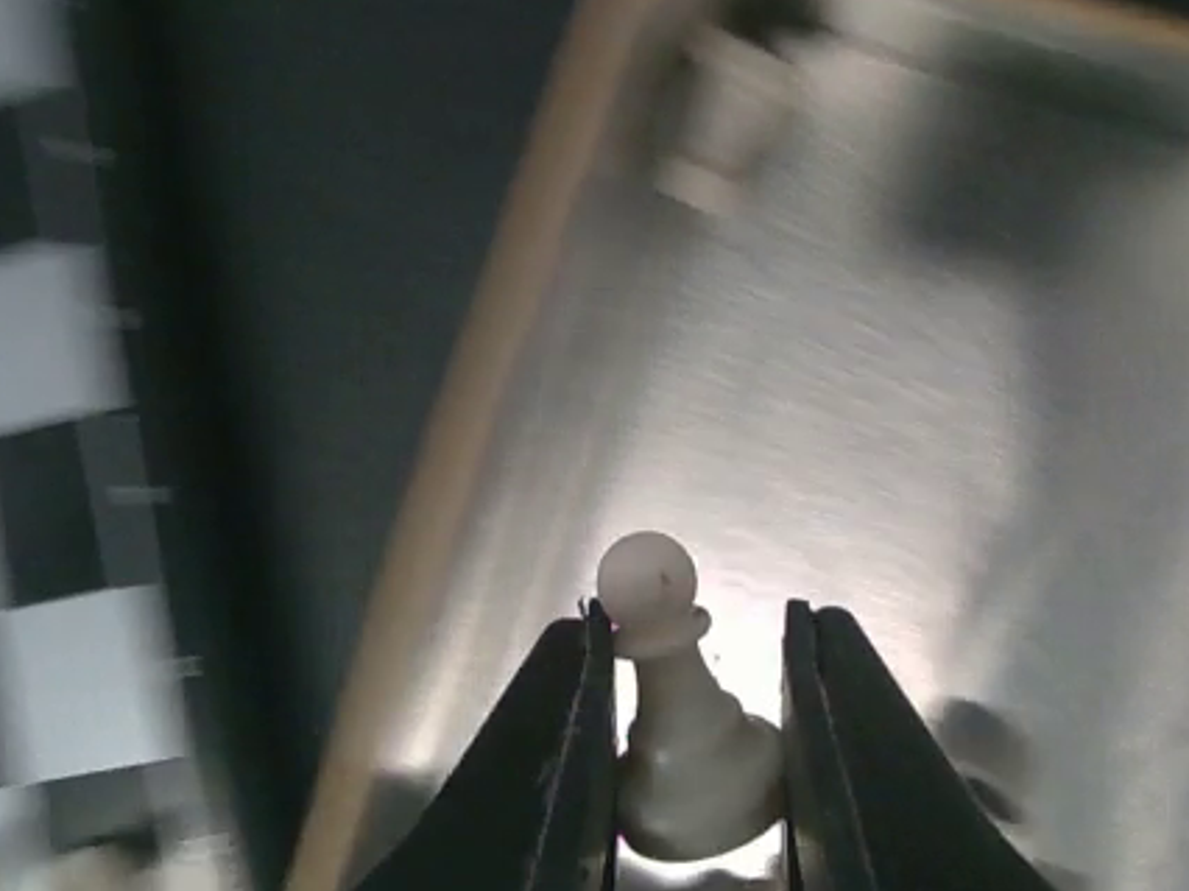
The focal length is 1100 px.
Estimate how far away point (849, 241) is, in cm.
18.9
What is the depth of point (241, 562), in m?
0.202
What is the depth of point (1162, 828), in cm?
17.4
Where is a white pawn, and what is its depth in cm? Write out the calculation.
Position in the image: (704, 763)
Edges: (677, 542), (707, 857)
Size in the image = sqrt((707 - 677)**2 + (857 - 542)**2) = 316 px
True size ~ 2.5 cm
Distance from the camera = focal length * true size / size in the image = 1100 * 2.5 / 316 = 8.7 cm
